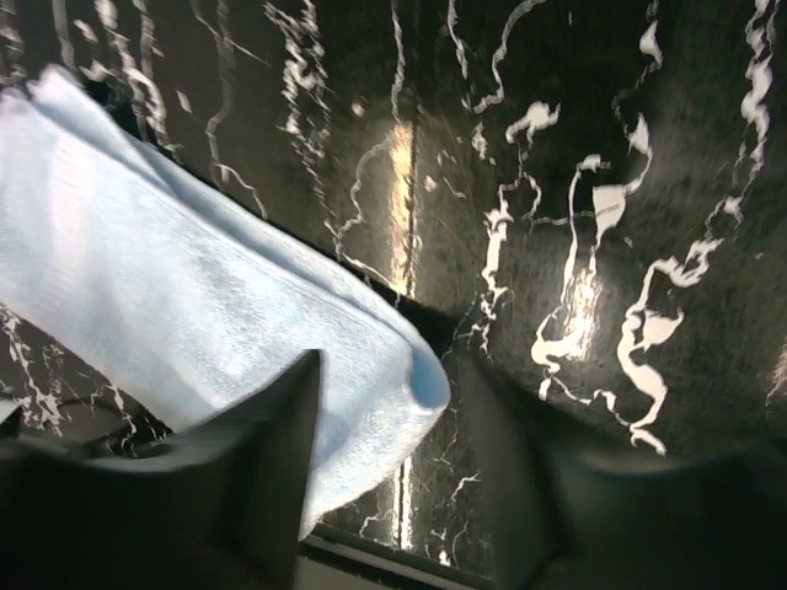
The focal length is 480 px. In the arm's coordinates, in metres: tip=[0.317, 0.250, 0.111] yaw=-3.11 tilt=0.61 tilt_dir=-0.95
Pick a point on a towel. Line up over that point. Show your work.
Towel: pixel (185, 298)
Going straight down, the gripper lands at: (469, 267)
Offset right in the image: about -0.169 m
Offset up in the image: about -0.032 m
Image right, in the arm's axes = (cos(yaw), sin(yaw)) = (cos(-3.11), sin(-3.11)) = (-1.000, -0.032)
Image up, in the arm's axes = (-sin(yaw), cos(yaw)) = (0.032, -1.000)
Move = offset right * image right + offset up * image up = -0.169 * (-1.000, -0.032) + (-0.032) * (0.032, -1.000) = (0.168, 0.037) m
Target = tip + move = (0.317, 0.250) + (0.168, 0.037) = (0.485, 0.287) m
Distance to move = sqrt(0.168^2 + 0.037^2) = 0.172 m
Already lined up (within 0.02 m)? 0.172 >= 0.02, so no
